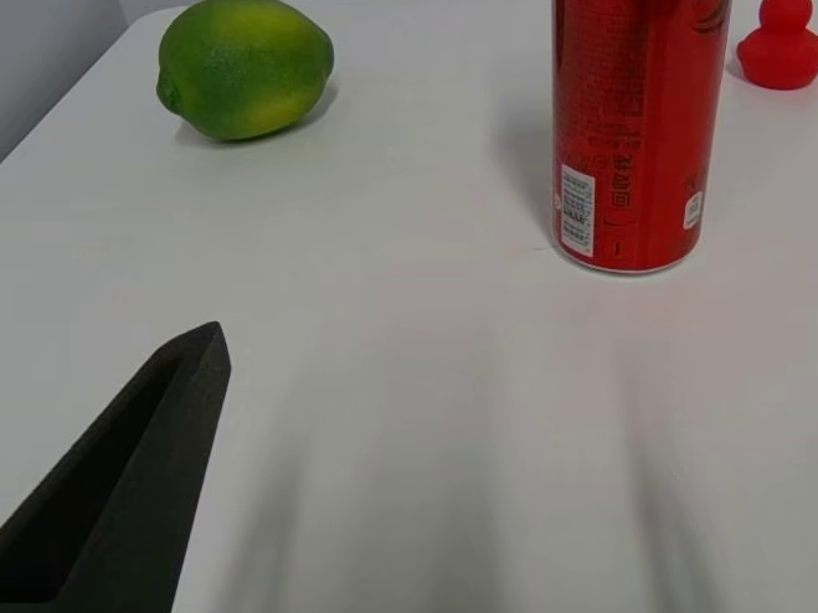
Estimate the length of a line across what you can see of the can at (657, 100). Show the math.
Real size ≈ 5.5 cm
Opposite edges: (553, 100), (718, 100)
Apparent size = 718 − 553 = 165 px
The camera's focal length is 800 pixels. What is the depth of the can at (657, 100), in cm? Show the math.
Distance from the camera = focal length × real size ÷ apparent size = 800 × 5.5 ÷ 165 = 26.7 cm
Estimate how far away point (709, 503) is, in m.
0.225
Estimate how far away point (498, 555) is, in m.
0.216
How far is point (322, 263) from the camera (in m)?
0.326
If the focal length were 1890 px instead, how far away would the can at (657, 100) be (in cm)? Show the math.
Distance from the camera = focal length × real size ÷ apparent size = 1890 × 5.5 ÷ 165 = 63.0 cm
